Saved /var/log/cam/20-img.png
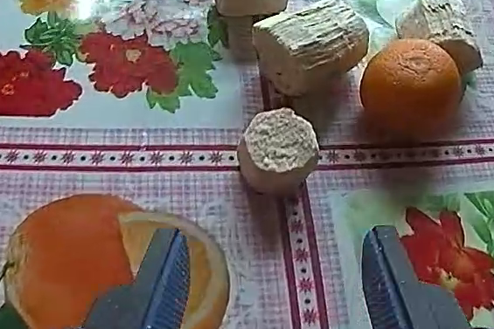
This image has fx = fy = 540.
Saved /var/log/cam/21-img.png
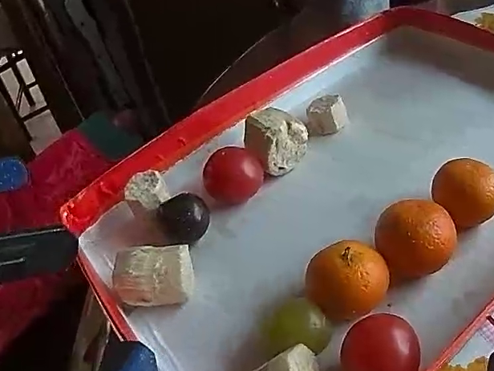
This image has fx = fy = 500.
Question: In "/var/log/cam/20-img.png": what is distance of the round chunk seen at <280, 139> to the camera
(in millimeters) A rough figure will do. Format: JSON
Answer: {"result_mm": 158}

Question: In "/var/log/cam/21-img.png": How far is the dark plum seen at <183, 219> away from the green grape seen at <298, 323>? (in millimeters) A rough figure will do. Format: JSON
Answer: {"result_mm": 91}

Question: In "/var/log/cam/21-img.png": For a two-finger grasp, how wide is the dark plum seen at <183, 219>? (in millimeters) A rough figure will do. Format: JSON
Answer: {"result_mm": 27}

